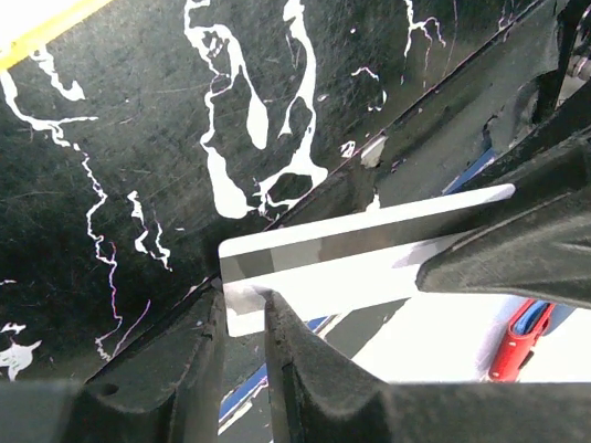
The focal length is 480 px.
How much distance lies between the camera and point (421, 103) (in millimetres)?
178

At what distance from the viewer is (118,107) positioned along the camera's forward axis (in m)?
0.090

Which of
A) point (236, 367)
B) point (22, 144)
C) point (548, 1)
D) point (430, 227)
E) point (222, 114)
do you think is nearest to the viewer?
point (22, 144)

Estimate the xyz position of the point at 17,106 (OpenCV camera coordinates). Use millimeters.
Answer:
(-47, -19, 77)

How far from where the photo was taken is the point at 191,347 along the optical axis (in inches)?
3.59

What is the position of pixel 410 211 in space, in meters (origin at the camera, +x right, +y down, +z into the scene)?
(0.032, -0.003, 0.136)

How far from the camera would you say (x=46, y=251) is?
9.3 centimetres

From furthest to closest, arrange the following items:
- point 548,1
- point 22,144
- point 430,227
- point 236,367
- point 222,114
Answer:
point 548,1 → point 236,367 → point 430,227 → point 222,114 → point 22,144

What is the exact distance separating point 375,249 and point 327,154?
0.105 ft

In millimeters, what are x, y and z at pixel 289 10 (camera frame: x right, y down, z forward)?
(-1, -48, 110)

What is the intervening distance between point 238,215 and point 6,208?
0.061m

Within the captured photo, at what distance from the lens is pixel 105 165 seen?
94 millimetres

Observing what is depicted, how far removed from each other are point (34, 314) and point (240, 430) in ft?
0.397

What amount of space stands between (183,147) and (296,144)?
3.8 cm

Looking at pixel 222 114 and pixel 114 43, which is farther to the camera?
pixel 222 114

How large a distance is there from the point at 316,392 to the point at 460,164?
7.36 inches

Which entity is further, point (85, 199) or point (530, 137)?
point (530, 137)

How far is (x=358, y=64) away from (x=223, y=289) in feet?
0.246

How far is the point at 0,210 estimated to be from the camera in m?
0.083

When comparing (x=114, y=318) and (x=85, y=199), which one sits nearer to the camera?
(x=85, y=199)

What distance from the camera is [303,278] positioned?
143 mm

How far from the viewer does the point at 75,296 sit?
10.4 centimetres

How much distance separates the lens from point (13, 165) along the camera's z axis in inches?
3.18
